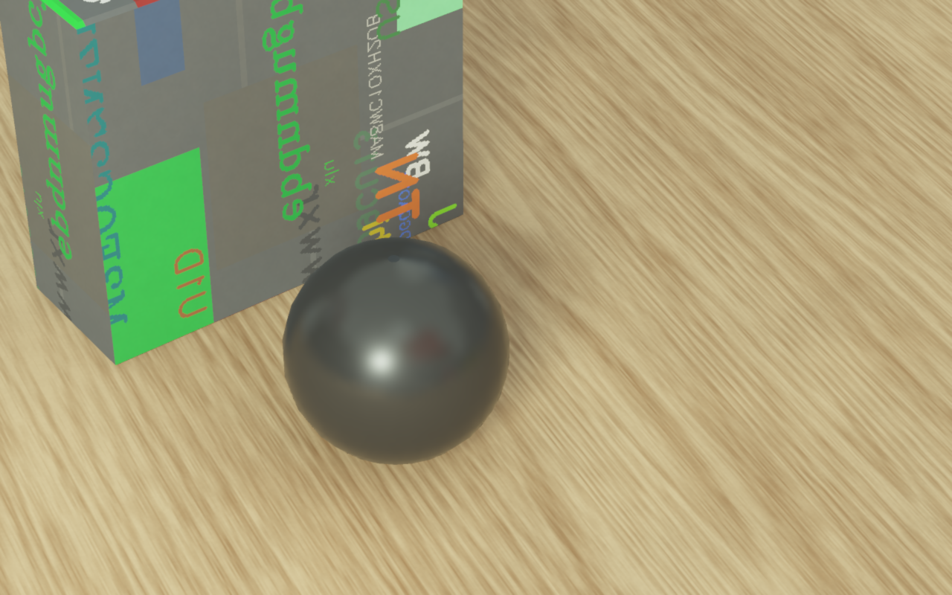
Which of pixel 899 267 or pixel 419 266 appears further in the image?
pixel 899 267

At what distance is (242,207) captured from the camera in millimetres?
449

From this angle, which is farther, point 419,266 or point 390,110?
point 390,110

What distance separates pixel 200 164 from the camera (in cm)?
43.7

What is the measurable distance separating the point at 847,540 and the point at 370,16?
0.425 ft

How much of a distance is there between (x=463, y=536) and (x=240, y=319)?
0.245ft

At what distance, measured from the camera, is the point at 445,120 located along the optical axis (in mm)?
471

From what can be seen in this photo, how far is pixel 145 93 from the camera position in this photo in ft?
1.38

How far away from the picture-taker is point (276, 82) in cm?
43.8

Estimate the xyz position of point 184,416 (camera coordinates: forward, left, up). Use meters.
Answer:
(0.438, 0.053, -0.022)

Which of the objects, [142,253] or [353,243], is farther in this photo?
[353,243]

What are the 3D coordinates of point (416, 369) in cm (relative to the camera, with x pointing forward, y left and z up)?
(40.2, 1.0, -1.2)

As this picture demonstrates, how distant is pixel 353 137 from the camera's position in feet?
1.50

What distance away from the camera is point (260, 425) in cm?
43.6

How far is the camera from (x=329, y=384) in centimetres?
40.6

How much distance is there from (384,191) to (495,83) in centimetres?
6.8

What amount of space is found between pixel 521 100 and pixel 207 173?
4.13 inches

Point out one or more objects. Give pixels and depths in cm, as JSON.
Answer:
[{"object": "ball", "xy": [396, 350], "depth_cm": 40.2}]
